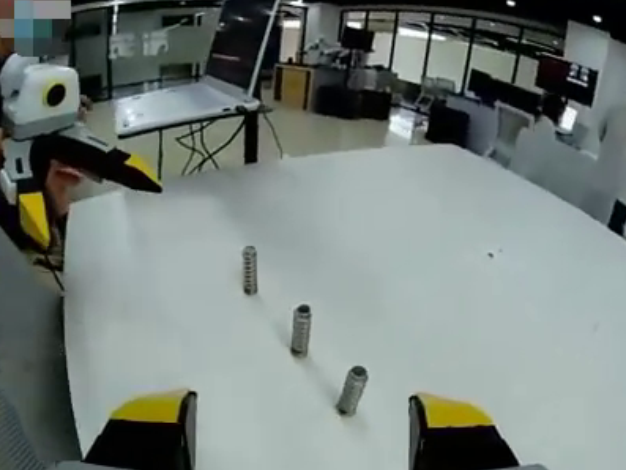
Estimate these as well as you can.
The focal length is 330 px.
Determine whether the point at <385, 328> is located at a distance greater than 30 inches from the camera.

No.

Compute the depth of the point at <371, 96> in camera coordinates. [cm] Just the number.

483.8

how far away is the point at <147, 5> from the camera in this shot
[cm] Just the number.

424.0

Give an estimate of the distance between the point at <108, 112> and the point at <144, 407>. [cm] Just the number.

555.4

